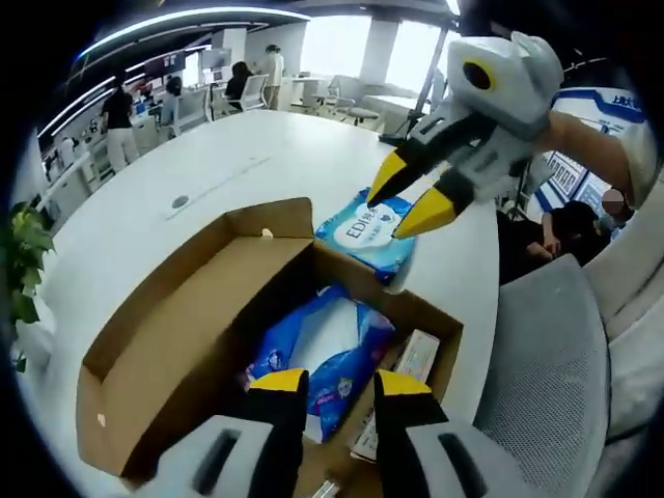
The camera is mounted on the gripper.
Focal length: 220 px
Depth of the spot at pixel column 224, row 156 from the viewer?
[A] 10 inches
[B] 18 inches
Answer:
B
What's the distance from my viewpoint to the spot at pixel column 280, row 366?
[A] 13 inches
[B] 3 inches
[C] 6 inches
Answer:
C
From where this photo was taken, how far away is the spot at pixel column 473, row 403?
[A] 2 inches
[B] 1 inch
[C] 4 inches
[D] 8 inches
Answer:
D
